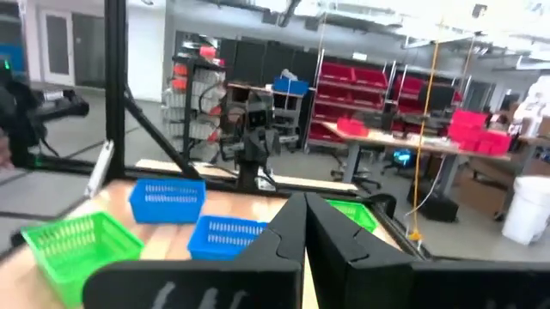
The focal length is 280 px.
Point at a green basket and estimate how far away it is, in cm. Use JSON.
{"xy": [77, 245], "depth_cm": 45.4}
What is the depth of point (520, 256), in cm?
213.7
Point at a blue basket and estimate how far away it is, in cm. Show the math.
Pixel: (159, 205)
Opposite edges: (130, 201), (204, 201)
Apparent size = 204 - 130 = 74 px
Physical size ≈ 14.2 cm
Depth = focal length * physical size / apparent size = 280 * 14.2 / 74 = 53.7 cm
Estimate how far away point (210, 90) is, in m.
2.303
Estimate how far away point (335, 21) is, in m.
4.055
